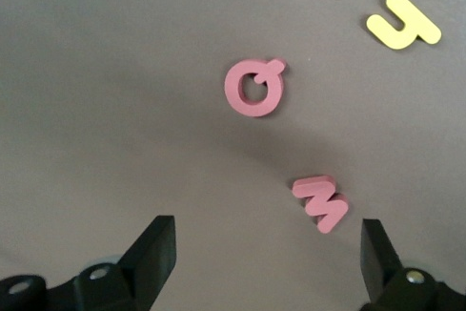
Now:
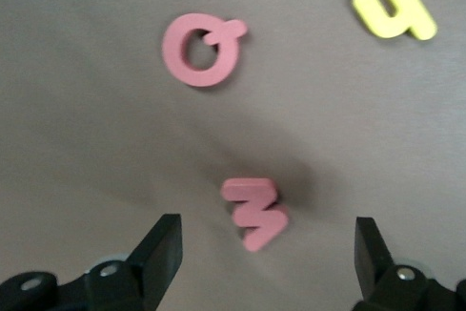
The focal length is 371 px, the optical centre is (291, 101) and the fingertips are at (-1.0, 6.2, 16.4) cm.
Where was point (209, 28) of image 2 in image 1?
[256, 70]
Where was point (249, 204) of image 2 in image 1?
[315, 198]
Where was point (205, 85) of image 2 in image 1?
[262, 114]
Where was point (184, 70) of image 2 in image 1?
[244, 106]
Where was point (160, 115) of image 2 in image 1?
[235, 142]
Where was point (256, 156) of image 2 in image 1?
[314, 160]
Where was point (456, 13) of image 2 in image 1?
[461, 11]
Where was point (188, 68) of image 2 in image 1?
[247, 104]
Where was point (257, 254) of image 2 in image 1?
[330, 235]
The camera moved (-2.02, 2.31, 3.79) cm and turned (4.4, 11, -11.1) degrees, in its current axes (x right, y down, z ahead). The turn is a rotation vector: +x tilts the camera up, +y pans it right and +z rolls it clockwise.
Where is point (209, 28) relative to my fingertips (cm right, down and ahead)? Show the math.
In image 1: (256, 70)
Lens distortion: small
Corrected for the turn = (256, 70) rotated by (-4.4, -11, 11.1) degrees = (187, 84)
Disparity in y = 84 - 28 = 56 px
Pixels from centre = 84 - 101 = -17 px
Depth = (focal length * move down - pixels from centre * move ahead) / disparity = (371 * 2.31 - (-17) * 3.79) / 56 = (857.01 - (-64.43)) / 56 = 921.44 / 56 = 16.5 cm
Right of the camera = (x - centre x) * depth / focal length = (209 - 291) * 16.5 / 371 = -3.6 cm
Down from the camera = (y - centre y) * depth / focal length = (28 - 101) * 16.5 / 371 = -3.2 cm
Offset = (right, down, depth) - fingertips = (-3.6, -3.2, 16.5) - (-1.0, 6.2, 16.4) = (-2.6, -9.4, 0.1) cm
Between the fingers? no
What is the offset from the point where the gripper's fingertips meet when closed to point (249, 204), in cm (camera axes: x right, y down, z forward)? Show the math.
In image 1: (315, 198)
Lens distortion: small
Corrected for the turn = (315, 198) rotated by (-4.4, -11, 11.1) degrees = (221, 226)
Disparity in x = 221 - 249 = -28 px
Pixels from centre = 221 - 291 = -70 px
Depth = (focal length * move right - pixels from centre * move ahead) / disparity = (371 * (-2.02) - (-70) * 3.79) / (-28) = (-749.42 - (-265.3)) / (-28) = -484.12 / (-28) = 17.3 cm
Right of the camera = (x - centre x) * depth / focal length = (249 - 291) * 17.3 / 371 = -2.0 cm
Down from the camera = (y - centre y) * depth / focal length = (204 - 101) * 17.3 / 371 = 4.8 cm
Offset = (right, down, depth) - fingertips = (-2.0, 4.8, 17.3) - (-1.0, 6.2, 16.4) = (-1.0, -1.4, 0.9) cm
Between the fingers? maybe
